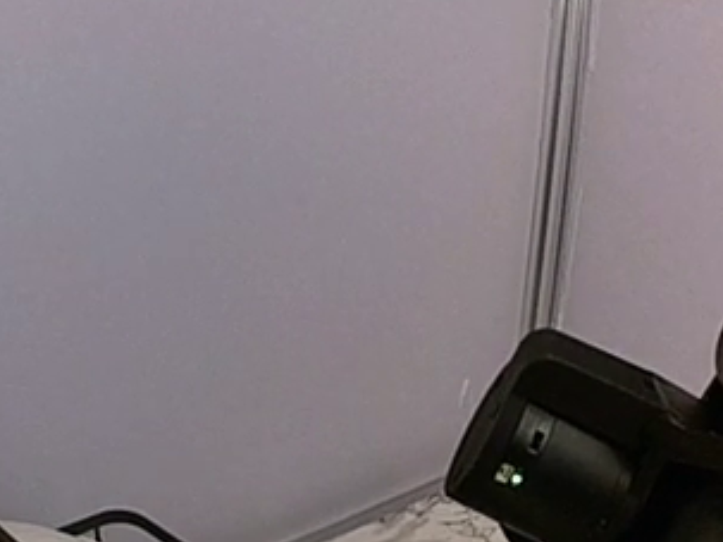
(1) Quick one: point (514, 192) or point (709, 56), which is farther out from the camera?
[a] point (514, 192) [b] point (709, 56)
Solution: [a]
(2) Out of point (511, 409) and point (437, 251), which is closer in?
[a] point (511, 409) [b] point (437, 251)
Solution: [a]
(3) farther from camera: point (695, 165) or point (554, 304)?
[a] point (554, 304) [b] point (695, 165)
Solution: [a]
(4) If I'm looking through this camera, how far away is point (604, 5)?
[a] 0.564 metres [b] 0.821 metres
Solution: [b]
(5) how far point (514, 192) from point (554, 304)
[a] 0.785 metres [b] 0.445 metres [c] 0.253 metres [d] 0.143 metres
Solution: [d]
